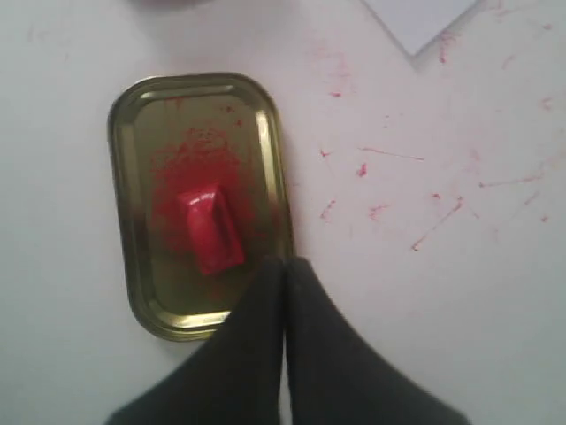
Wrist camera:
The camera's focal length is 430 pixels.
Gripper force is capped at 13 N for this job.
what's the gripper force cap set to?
13 N
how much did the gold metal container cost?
Can't tell its price from a photo.
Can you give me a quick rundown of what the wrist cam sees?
A shallow gold-coloured metal tray or lid with rounded corners sits on a white surface, with a small red object and red stains inside it. Red smears and specks are scattered over the surface to the right, and the corner of something pale shows at the top. A dark, blurry shape, probably the gripper, comes in from the bottom edge.
How far does the gold lid seen at 146,116 lie from the point of view of this shot? (in inches)
8.9
What's the depth of the point seen at 210,227 in this frame? (in inches)
8.1
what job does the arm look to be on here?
Possibly picking up or handling the small item in the metal container, but one frame doesn't confirm it.
How far off is the surface at 240,239 from whoever took this picture? (in inches)
9.0
